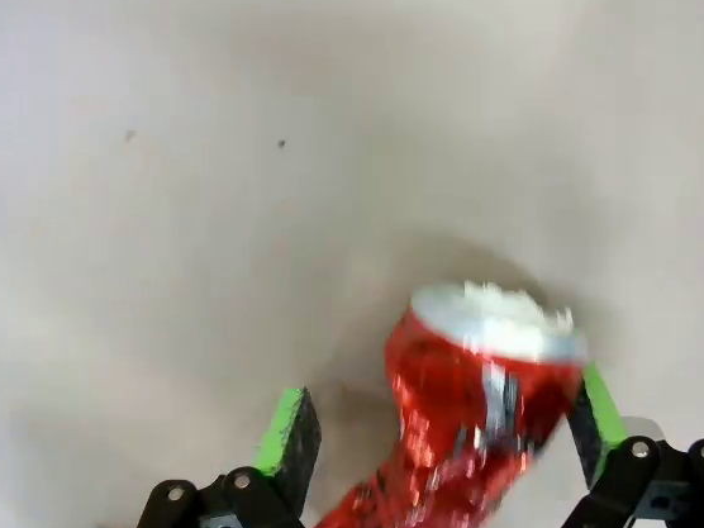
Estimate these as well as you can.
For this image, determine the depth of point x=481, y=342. 10.4 centimetres
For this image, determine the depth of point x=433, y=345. 10.9 centimetres
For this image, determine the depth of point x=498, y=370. 10.2 centimetres
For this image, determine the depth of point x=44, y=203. 14.2 centimetres
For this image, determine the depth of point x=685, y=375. 15.2 centimetres
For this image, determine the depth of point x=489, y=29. 12.5 centimetres
